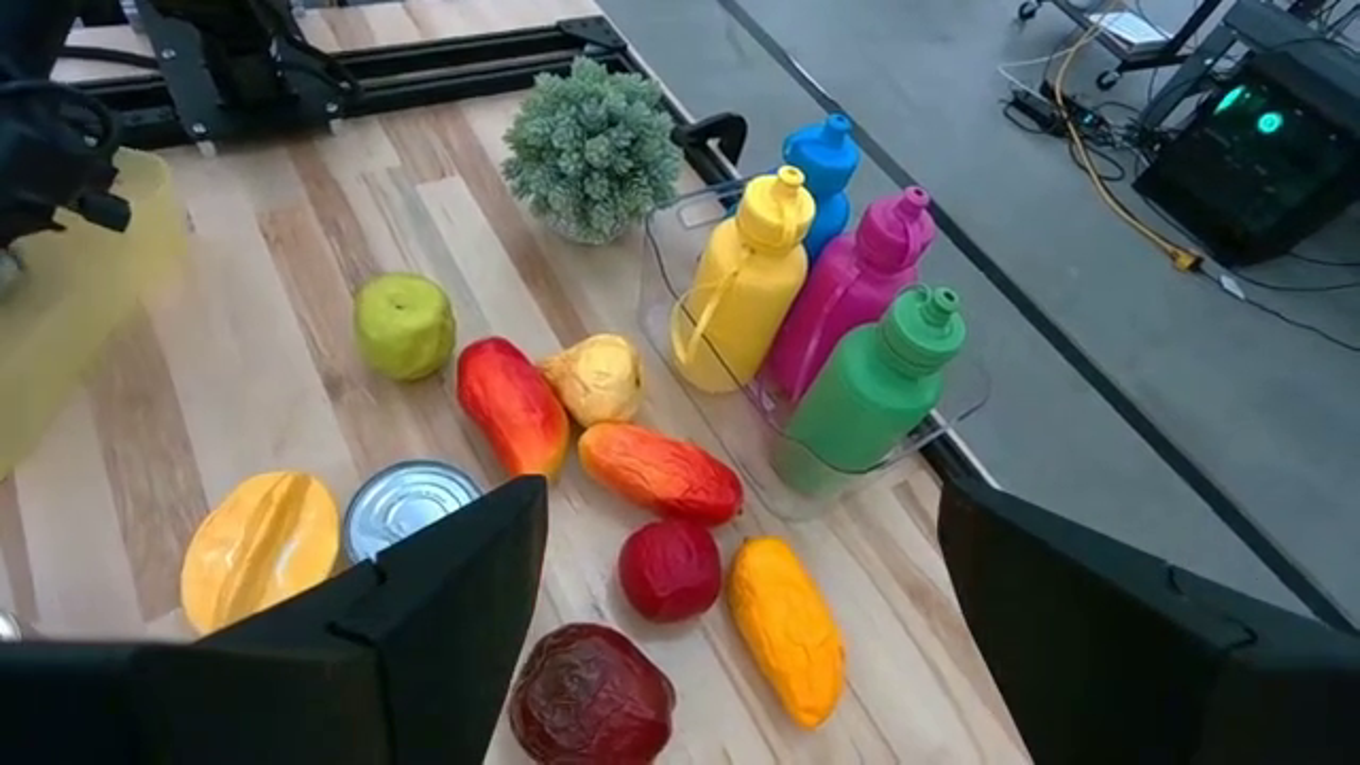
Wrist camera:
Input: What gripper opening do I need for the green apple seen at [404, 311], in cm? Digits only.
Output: 6.4
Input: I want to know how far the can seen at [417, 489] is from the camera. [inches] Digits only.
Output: 17.3
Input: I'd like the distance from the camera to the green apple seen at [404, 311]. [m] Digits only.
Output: 0.475
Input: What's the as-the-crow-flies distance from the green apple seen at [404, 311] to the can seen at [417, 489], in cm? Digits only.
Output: 12.5
